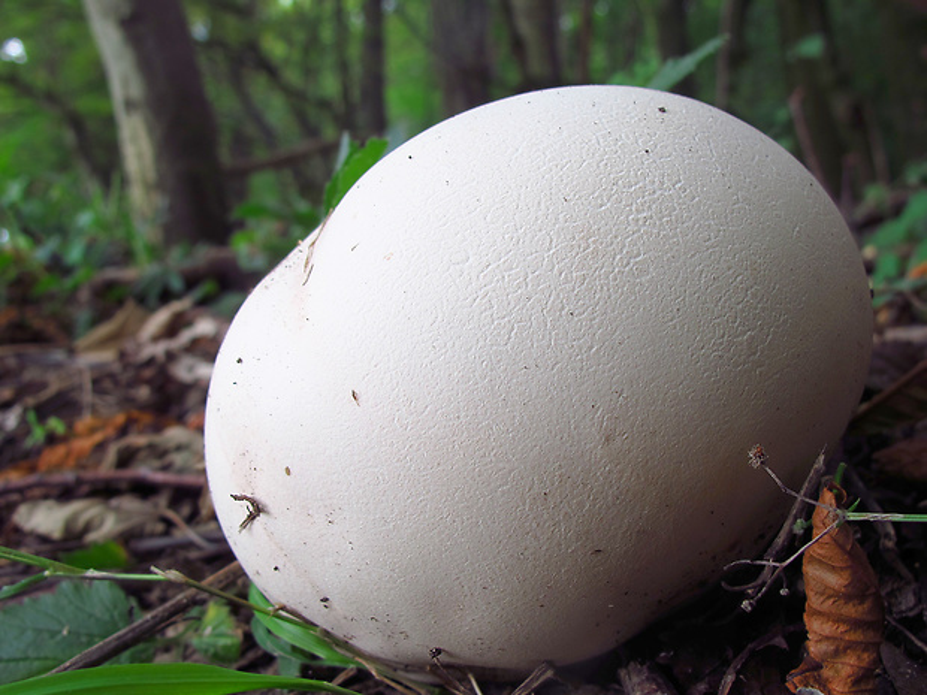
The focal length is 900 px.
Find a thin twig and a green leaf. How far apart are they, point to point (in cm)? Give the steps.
Thin twig: pixel (151, 622), depth ≈ 35.4 cm
Green leaf: pixel (298, 632), depth ≈ 34.2 cm
Offset across the image ≈ 6.0 cm
Depth offset = 35.4 − 34.2 = 1.2 cm
Straight-line distance = √(offset across the image² + depth offset²) = √(6.0² + 1.2²) = 6.1 cm
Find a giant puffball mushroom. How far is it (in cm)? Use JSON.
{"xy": [534, 378], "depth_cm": 28.4}
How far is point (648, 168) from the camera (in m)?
0.306
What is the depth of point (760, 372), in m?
0.295
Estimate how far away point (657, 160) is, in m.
0.308
